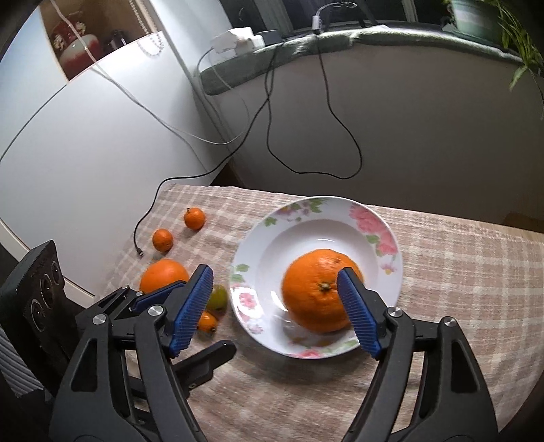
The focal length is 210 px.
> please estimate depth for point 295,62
36.3 centimeters.
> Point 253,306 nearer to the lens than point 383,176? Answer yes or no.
Yes.
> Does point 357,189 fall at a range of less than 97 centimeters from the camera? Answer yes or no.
Yes.
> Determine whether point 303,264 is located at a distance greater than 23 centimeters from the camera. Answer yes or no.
No.
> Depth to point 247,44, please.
36.9 centimeters.
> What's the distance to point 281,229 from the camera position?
25.3 centimeters.
